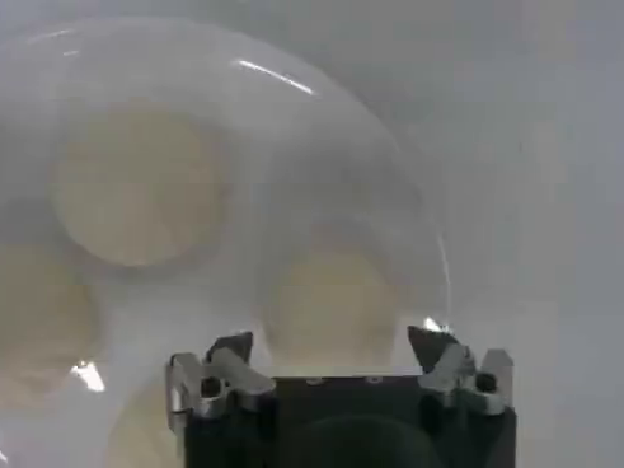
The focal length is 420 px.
Query: Camera-to-back baozi at (x=329, y=300) range?
Options: 0.25 m | 0.41 m
Result: 0.25 m
Query: How far off is the point at (x=173, y=232) from whoever took this picture?
Options: 0.34 m | 0.22 m
Result: 0.22 m
Query: Please determine how far apart the back baozi at (x=329, y=300) and the point at (x=173, y=232) are.
Options: 0.34 m | 0.05 m | 0.10 m | 0.18 m
Result: 0.10 m
Query: distance camera the point at (x=188, y=110)
Options: 0.78 m | 0.22 m | 0.41 m | 0.11 m
Result: 0.22 m
